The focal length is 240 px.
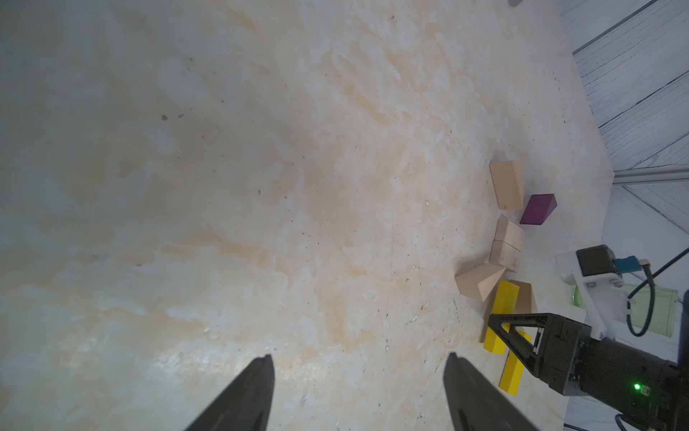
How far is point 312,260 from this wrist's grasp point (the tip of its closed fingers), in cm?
9.8

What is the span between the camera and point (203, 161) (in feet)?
0.47

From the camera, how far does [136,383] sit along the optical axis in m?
0.13

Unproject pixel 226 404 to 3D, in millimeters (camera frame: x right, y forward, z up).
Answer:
(-34, 66, -46)

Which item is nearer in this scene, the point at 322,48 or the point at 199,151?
the point at 199,151

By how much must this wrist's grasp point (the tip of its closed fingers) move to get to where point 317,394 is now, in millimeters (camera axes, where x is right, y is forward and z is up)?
(-27, 99, -78)

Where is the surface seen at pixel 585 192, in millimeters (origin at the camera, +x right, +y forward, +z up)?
(533, 545, 71)

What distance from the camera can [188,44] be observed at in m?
0.14

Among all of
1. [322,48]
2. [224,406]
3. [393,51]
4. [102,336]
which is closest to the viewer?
[224,406]

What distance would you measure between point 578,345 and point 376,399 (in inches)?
8.01

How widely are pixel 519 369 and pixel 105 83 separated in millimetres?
531

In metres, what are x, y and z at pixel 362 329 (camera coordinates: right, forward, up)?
(0.011, 0.216, -0.088)

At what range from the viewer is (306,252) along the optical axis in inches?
7.17

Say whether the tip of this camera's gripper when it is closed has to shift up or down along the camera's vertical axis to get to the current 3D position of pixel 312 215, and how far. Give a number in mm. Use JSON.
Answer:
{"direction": "up", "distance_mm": 57}

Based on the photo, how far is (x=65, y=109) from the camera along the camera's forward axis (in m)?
0.11

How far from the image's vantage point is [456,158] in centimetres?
27.4

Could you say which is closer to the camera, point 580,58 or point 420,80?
point 420,80

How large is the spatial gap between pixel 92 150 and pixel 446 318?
32.1 cm

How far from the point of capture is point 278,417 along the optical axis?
17.7cm

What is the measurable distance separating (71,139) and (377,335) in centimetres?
23.5

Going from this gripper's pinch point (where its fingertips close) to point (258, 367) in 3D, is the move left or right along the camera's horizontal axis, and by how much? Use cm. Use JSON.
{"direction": "left", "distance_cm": 3.2}

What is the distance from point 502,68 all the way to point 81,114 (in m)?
0.41

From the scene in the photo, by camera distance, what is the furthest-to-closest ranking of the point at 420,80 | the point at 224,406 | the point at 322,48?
the point at 420,80, the point at 322,48, the point at 224,406

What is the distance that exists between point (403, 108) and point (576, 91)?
495mm

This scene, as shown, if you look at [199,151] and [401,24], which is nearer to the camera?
[199,151]

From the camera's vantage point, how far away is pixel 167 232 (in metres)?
0.14

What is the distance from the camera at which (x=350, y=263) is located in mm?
205
